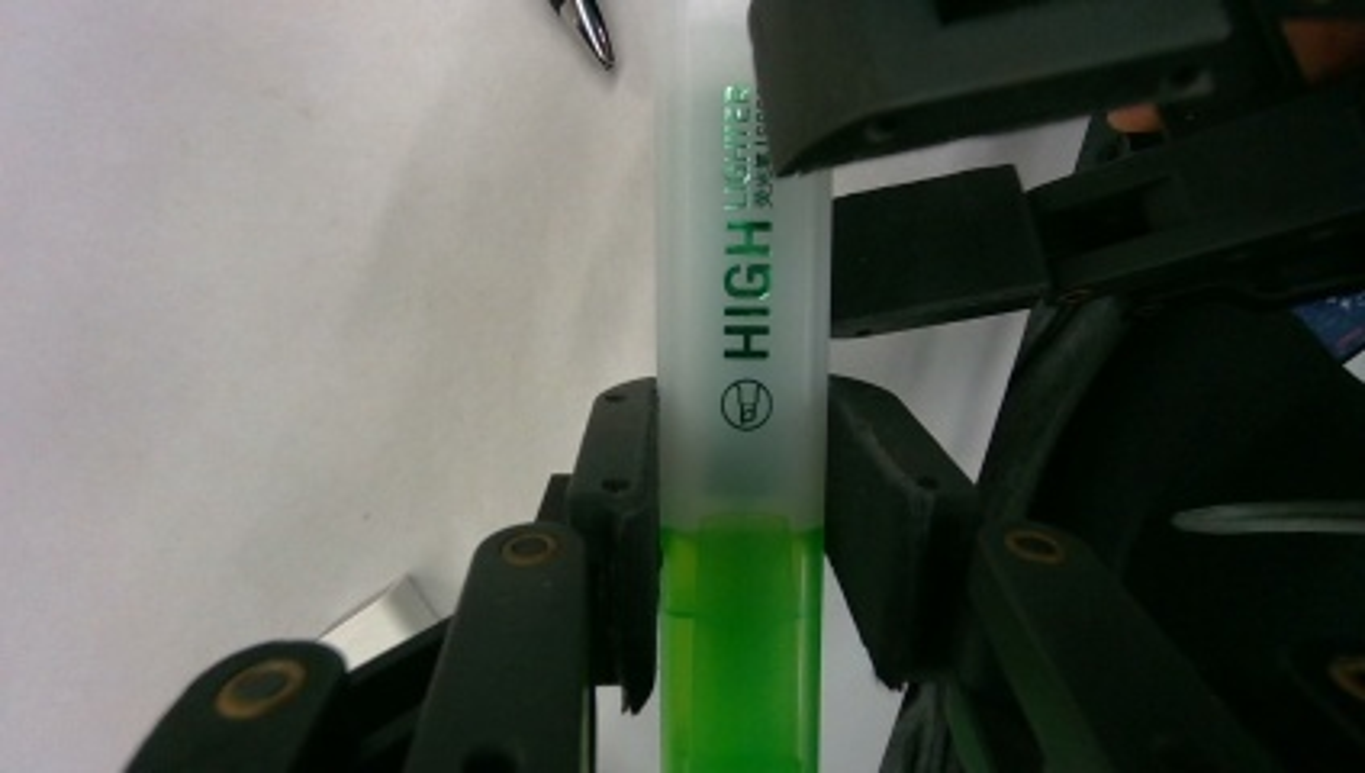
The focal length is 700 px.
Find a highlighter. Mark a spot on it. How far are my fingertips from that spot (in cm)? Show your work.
Where the fingertips would meet: pixel (742, 433), depth ≈ 11.4 cm
Highlighter: pixel (742, 368), depth ≈ 8.2 cm
Ahead = object depth - fingertip depth = 8.2 - 11.4 = -3.2 cm
Right of the fingertips ≈ -0.3 cm
Down from the fingertips ≈ -1.0 cm
Total distance = √(ahead² + right² + down²) = √((-3.2)² + (-0.3)² + (-1.0)²) = 3.4 cm
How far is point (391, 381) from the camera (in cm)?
16.1
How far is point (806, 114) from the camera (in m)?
0.060
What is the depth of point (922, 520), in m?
0.071
